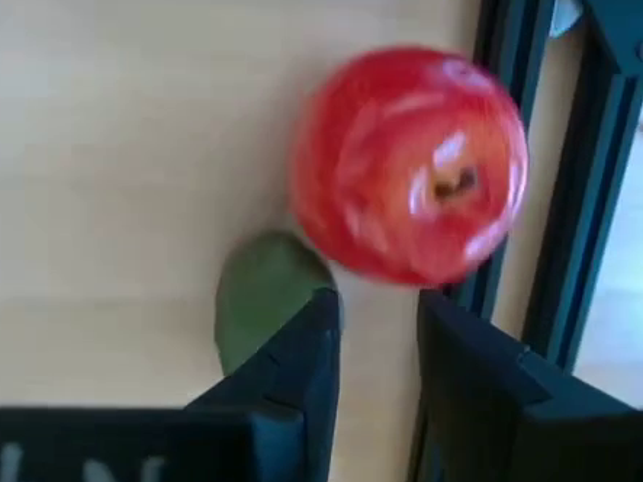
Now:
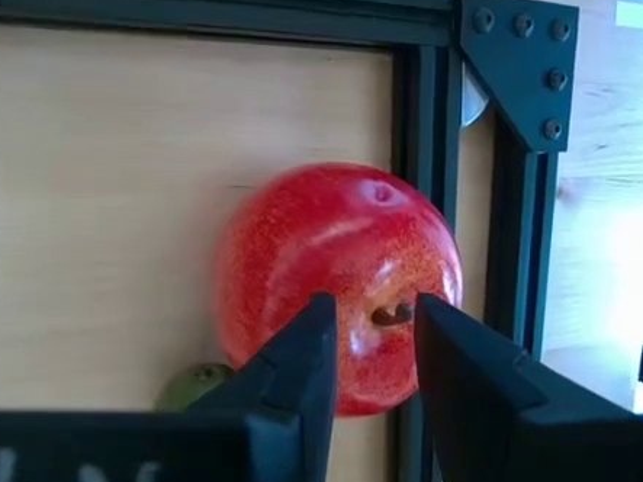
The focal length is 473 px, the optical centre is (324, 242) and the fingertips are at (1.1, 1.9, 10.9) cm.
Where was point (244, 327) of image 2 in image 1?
[317, 192]
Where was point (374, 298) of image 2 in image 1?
[439, 170]
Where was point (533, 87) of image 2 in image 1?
[634, 0]
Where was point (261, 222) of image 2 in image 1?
[342, 94]
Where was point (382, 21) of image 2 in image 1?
out of view
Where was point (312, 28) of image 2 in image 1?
out of view
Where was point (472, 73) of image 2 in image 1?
out of view
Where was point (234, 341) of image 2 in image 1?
[306, 205]
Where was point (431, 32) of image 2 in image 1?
out of view
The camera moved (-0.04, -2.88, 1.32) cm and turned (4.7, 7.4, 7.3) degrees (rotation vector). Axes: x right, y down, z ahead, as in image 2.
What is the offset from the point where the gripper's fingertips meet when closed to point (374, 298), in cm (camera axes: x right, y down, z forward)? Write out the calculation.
Same point in image 1: (439, 170)
Lens distortion: small
Without the rotation = (439, 170) rotated by (-4.7, -7.4, -7.3) degrees = (368, 201)
Parallax in y = 201 - 298 = -97 px
Pixels from centre = 201 - 242 = -41 px
Depth = (focal length * move down - pixels from centre * move ahead) / parallax = (473 * (-2.88) - (-41) * 1.32) / (-97) = (-1362.24 - (-54.12)) / (-97) = -1308.12 / (-97) = 13.5 cm
Right of the camera = (x - centre x) * depth / focal length = (374 - 324) * 13.5 / 473 = 1.4 cm
Down from the camera = (y - centre y) * depth / focal length = (298 - 242) * 13.5 / 473 = 1.6 cm
Offset = (right, down, depth) - fingertips = (1.4, 1.6, 13.5) - (1.1, 1.9, 10.9) = (0.3, -0.3, 2.6) cm
Would closing now pinch that exact spot? no
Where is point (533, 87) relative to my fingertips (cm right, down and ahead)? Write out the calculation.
Same point in image 1: (634, 0)
Lens distortion: small
Without the rotation = (634, 0) rotated by (-4.7, -7.4, -7.3) degrees = (517, 31)
Parallax in y = 31 - 87 = -56 px
Pixels from centre = 31 - 242 = -211 px
Depth = (focal length * move down - pixels from centre * move ahead) / parallax = (473 * (-2.88) - (-211) * 1.32) / (-56) = (-1362.24 - (-278.52)) / (-56) = -1083.72 / (-56) = 19.4 cm
Right of the camera = (x - centre x) * depth / focal length = (533 - 324) * 19.4 / 473 = 8.6 cm
Down from the camera = (y - centre y) * depth / focal length = (87 - 242) * 19.4 / 473 = -6.4 cm
Offset = (right, down, depth) - fingertips = (8.6, -6.4, 19.4) - (1.1, 1.9, 10.9) = (7.5, -8.3, 8.5) cm
Would closing now pinch that exact spot? no
